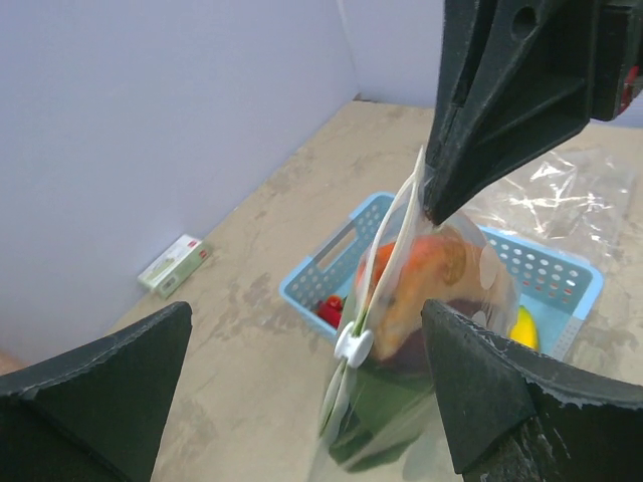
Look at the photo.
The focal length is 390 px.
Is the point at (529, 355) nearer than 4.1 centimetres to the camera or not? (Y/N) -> N
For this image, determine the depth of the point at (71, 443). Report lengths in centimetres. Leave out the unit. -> 7.8
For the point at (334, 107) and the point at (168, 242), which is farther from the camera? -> point at (334, 107)
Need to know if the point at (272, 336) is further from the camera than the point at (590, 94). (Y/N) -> Y
